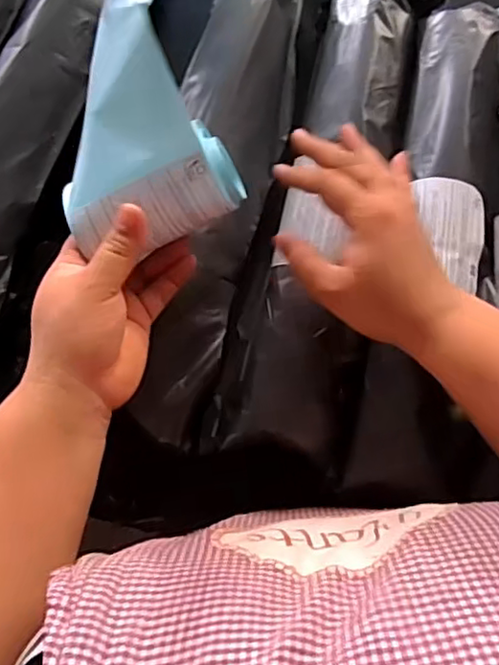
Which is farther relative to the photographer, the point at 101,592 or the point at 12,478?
the point at 12,478

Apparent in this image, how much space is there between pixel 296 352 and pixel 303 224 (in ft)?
0.327

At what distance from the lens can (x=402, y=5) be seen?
0.515 meters

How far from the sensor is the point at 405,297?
14.84 inches

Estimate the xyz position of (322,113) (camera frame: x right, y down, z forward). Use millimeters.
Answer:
(61, -184, 506)

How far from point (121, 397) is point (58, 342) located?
0.188 ft

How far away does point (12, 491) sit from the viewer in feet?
1.126

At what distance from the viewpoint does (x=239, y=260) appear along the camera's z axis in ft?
1.709

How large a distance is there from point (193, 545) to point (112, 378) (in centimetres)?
11.3

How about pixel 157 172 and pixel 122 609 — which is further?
pixel 157 172

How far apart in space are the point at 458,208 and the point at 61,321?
0.988ft

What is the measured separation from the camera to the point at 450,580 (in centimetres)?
26.8

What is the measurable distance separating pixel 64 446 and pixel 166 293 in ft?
0.414

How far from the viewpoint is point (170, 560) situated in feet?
0.989

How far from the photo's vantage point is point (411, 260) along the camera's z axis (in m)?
0.380

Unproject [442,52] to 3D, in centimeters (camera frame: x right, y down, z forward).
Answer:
(16.4, -23.8, 50.5)

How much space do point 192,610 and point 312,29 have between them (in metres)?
0.495

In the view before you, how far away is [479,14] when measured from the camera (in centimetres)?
50.9

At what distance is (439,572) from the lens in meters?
0.273

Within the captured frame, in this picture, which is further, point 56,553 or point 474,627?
point 56,553

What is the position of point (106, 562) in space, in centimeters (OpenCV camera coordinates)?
(-6.4, 10.2, 29.7)

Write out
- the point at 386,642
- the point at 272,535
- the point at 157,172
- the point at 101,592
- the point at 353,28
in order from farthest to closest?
1. the point at 353,28
2. the point at 157,172
3. the point at 272,535
4. the point at 101,592
5. the point at 386,642

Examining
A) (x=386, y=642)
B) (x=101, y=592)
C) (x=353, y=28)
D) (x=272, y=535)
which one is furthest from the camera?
(x=353, y=28)
